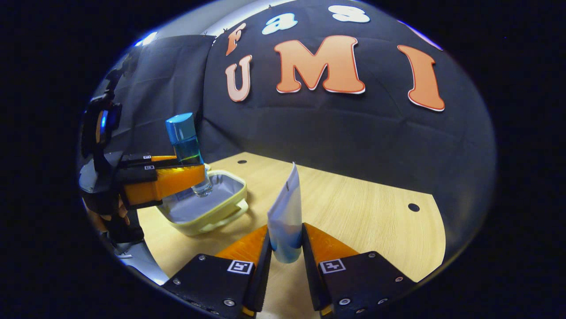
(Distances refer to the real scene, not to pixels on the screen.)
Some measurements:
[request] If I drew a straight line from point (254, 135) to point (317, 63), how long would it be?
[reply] 54.1 cm.
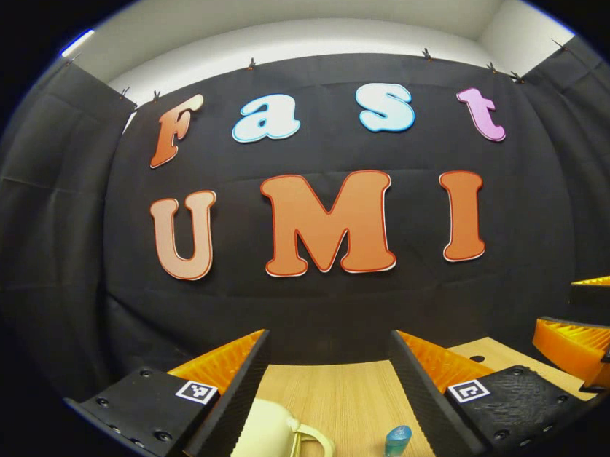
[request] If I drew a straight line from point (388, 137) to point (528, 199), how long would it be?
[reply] 65.2 cm.
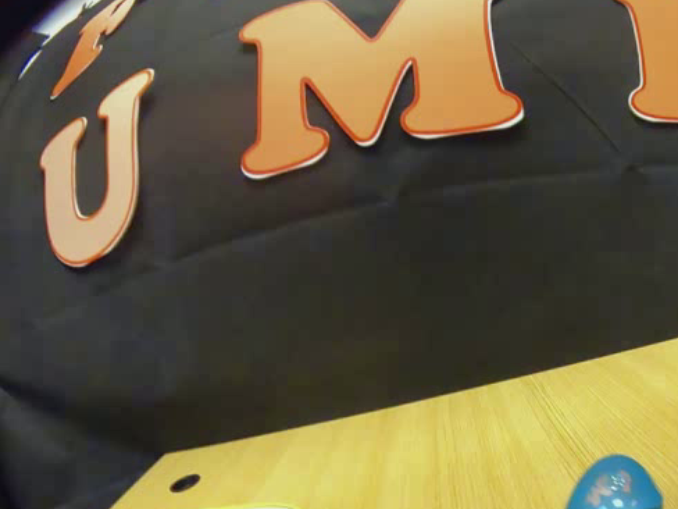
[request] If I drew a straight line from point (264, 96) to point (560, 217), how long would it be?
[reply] 49.0 cm.
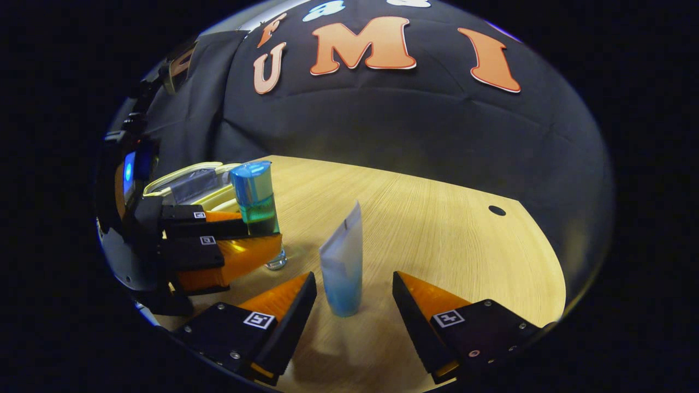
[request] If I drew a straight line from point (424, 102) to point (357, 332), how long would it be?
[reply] 56.2 cm.
